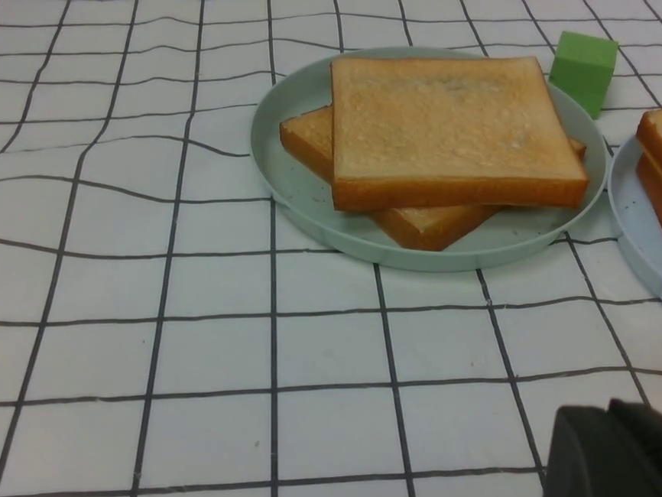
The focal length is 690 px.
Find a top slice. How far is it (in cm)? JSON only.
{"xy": [450, 140], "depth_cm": 32.9}
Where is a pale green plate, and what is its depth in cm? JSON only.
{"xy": [521, 230], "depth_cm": 33.6}
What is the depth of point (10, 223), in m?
0.321
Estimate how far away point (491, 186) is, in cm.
31.2
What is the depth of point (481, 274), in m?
0.318
